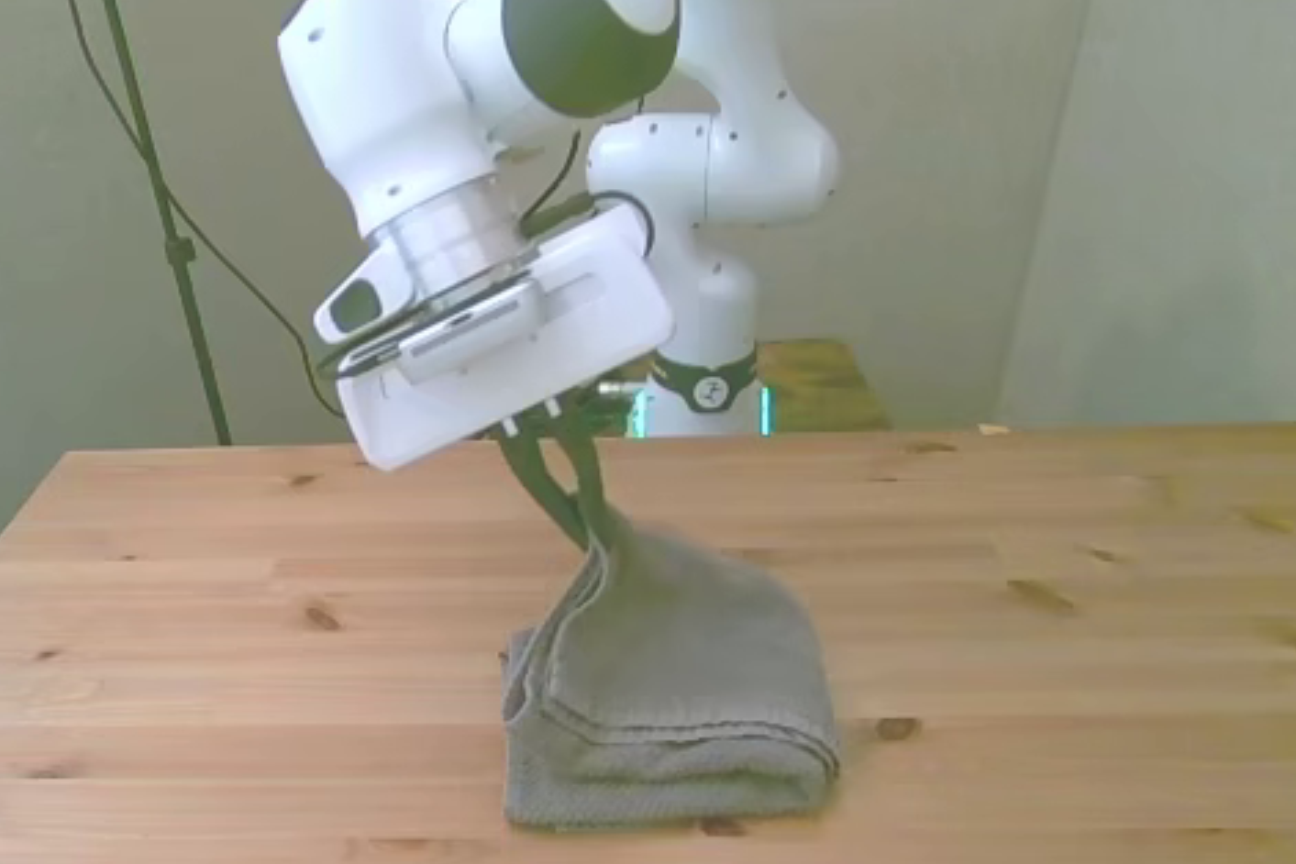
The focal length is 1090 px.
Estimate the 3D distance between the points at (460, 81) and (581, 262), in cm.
12.4
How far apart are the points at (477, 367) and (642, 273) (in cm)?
10.7
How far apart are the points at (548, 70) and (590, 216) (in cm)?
8.2
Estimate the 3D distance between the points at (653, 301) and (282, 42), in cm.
24.2
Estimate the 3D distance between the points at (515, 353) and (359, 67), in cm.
17.1
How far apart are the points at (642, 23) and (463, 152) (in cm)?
11.4
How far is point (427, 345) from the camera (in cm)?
63.0
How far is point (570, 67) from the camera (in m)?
0.559
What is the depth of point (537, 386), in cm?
62.8
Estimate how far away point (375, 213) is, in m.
0.590
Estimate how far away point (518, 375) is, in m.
0.627
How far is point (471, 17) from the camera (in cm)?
59.7
